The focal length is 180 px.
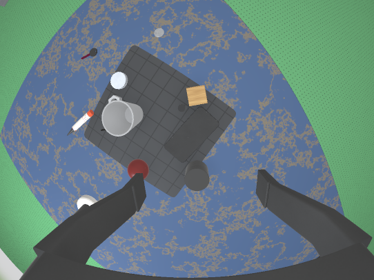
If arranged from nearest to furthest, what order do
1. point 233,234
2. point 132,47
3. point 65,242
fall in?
point 65,242, point 132,47, point 233,234

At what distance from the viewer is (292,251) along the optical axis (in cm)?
52.7

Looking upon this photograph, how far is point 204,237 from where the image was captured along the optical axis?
20.64 inches

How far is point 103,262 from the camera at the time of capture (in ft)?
1.953

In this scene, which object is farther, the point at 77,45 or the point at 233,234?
the point at 233,234

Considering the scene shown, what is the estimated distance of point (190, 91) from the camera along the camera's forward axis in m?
0.393

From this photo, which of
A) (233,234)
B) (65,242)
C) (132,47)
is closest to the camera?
(65,242)

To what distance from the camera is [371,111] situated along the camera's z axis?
0.935 metres

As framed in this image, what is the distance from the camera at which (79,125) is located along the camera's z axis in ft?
1.490

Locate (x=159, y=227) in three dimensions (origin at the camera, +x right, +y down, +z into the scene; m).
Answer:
(-0.092, 0.274, 0.525)

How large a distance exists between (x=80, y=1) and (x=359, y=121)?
2.337m

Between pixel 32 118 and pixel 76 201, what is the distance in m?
0.333

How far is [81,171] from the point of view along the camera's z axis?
0.502m

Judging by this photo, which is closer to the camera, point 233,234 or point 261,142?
point 261,142

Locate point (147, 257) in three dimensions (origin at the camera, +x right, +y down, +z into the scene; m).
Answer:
(-0.151, 0.430, 0.563)

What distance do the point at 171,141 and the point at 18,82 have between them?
1.688m

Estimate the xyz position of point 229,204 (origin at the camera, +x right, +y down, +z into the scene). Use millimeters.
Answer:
(121, 186, 492)

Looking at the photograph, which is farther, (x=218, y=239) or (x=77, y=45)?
(x=218, y=239)

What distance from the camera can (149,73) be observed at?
16.91 inches

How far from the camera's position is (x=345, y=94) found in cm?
94.0

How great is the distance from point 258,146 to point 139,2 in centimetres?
50.8

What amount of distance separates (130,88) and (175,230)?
1.428 feet

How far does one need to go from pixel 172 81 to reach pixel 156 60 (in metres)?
0.071
